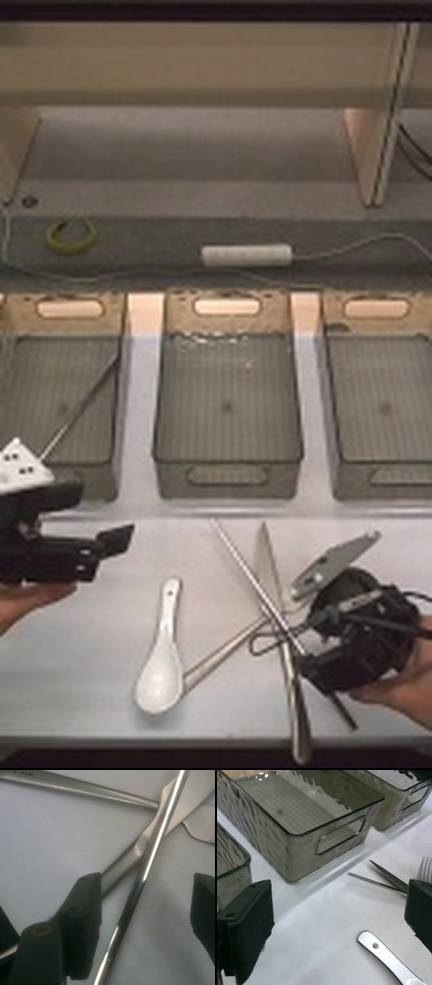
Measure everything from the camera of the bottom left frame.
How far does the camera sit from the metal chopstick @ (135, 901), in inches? Somewhere near 5.1 inches.
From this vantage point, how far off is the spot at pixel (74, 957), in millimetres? I'd estimate 75 millimetres.
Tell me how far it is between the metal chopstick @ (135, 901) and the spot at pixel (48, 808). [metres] It's about 0.077 metres.
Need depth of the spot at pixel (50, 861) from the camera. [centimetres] Roughly 13.8 centimetres.
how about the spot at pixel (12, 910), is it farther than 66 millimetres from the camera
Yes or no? yes
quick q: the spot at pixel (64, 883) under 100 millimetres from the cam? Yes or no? no
